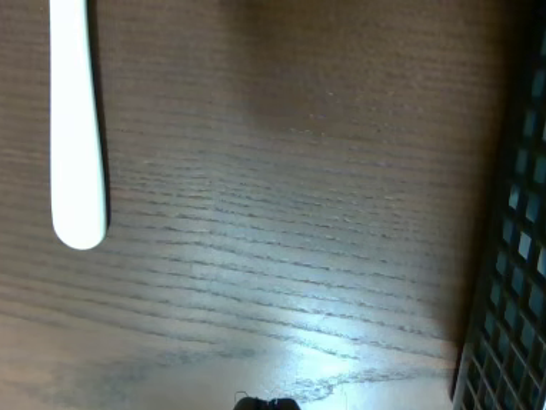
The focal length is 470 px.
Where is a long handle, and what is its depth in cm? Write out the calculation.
Location: (77, 176)
Opposite edges: (51, 125), (96, 123)
Size in the image = √((96 − 51)² + (125 − 123)²) = 45 px
Real size ≈ 1.7 cm
Distance = focal length × real size ÷ size in the image = 470 × 1.7 ÷ 45 = 17.8 cm
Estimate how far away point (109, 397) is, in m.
0.231
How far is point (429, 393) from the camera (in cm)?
21.9
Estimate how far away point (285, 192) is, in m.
0.187
